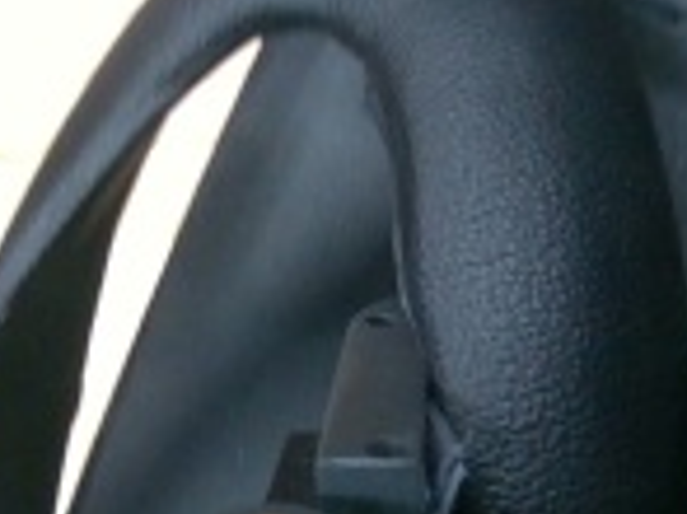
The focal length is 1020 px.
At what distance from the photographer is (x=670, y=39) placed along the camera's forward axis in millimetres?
118

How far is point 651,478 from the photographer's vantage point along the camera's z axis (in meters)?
0.077

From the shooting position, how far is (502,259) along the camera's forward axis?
0.267 ft

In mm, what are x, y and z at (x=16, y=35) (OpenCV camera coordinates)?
(-65, -44, 216)

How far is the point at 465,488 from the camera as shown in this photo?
0.079m

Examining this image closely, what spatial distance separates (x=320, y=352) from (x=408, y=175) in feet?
0.173

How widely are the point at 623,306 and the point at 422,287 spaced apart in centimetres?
1.7

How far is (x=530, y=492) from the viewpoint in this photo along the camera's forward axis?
0.253ft

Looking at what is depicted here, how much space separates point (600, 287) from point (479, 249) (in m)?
0.010

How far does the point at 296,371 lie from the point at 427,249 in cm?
5.7

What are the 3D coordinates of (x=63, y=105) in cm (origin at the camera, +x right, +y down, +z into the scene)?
(-5.3, -2.9, 20.7)

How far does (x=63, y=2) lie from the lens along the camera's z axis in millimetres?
214

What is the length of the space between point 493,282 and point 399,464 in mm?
17

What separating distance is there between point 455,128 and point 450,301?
15 millimetres

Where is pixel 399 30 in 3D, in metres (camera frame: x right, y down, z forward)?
(0.005, -0.020, 0.090)

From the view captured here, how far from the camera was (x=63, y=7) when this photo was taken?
0.214 meters

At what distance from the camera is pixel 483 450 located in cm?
7.9

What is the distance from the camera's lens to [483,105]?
0.278 feet
